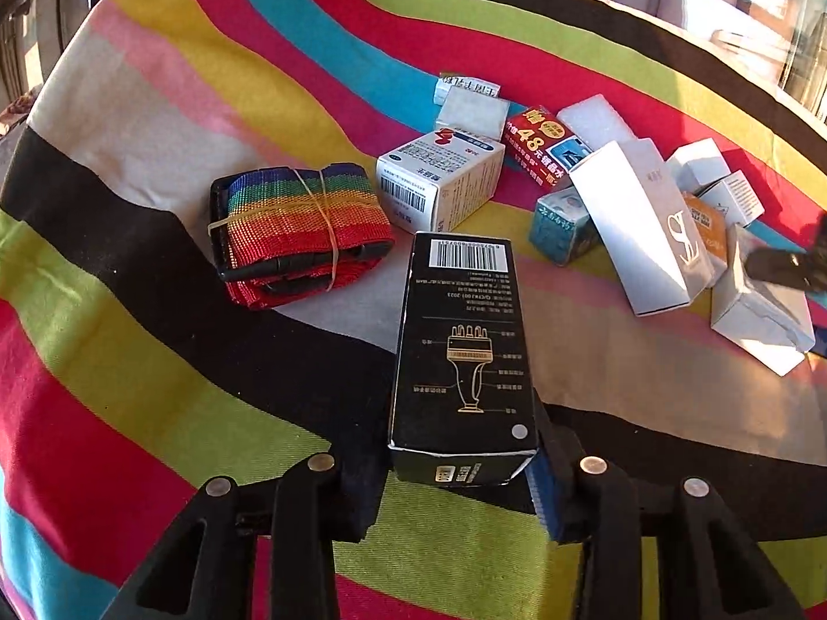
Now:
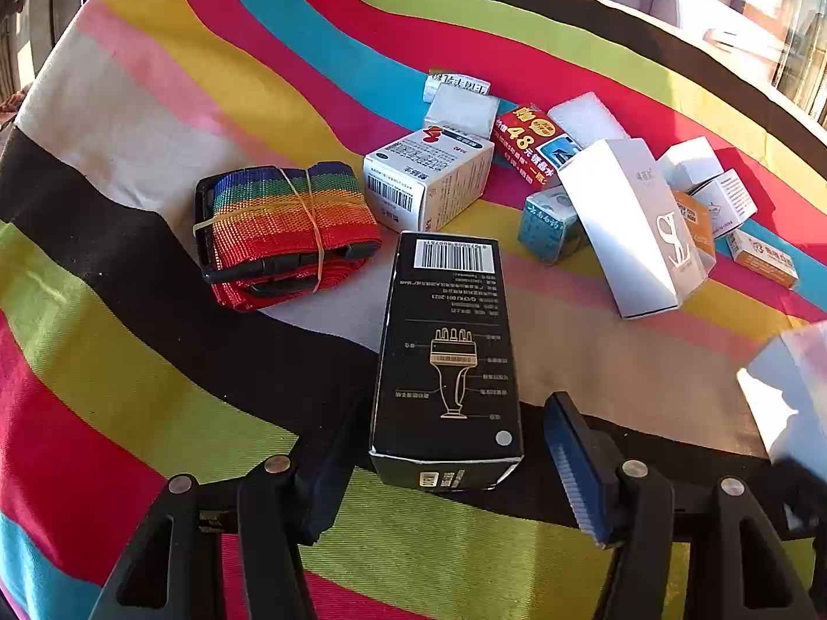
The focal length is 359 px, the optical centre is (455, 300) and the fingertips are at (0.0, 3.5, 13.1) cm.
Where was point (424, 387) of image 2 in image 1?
[441, 383]
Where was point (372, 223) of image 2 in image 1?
[385, 223]
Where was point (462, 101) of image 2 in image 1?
[473, 104]
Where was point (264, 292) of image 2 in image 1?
[279, 290]
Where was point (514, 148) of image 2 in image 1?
[524, 150]
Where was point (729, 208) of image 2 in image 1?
[736, 209]
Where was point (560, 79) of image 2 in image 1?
[569, 82]
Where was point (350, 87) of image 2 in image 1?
[361, 90]
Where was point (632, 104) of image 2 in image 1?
[640, 106]
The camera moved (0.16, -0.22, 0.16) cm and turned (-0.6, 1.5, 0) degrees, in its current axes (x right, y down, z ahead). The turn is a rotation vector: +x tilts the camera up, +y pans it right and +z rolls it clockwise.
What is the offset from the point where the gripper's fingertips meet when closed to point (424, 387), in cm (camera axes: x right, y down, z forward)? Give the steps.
In image 1: (441, 383)
Lens distortion: small
Without the rotation = (441, 383) rotated by (0.6, -1.5, 0) degrees = (432, 379)
Disparity in x = 432 - 424 = 8 px, too small to triangulate
Depth ~ 9.2 cm
Right of the camera = (x - centre x) * depth / focal length = (424 - 455) * 9.2 / 359 = -0.8 cm
Down from the camera = (y - centre y) * depth / focal length = (387 - 300) * 9.2 / 359 = 2.2 cm
Offset = (right, down, depth) - fingertips = (-0.8, 2.2, 9.2) - (0.0, 3.5, 13.1) = (-0.8, -1.3, -3.9) cm
Is that point where the fingertips would close? no
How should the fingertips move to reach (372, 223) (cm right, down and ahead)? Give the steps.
In image 1: (385, 223)
Lens distortion: small
Without the rotation = (385, 223) rotated by (0.6, -1.5, 0) degrees = (375, 219)
Disparity in y = 219 - 223 = -4 px, too small to triangulate
Depth ~ 16.1 cm
Right of the camera ~ -3.9 cm
Down from the camera ~ -3.6 cm
Offset = (right, down, depth) - fingertips = (-3.9, -3.6, 16.1) - (0.0, 3.5, 13.1) = (-3.9, -7.1, 3.0) cm
Is that point where the fingertips would close? no
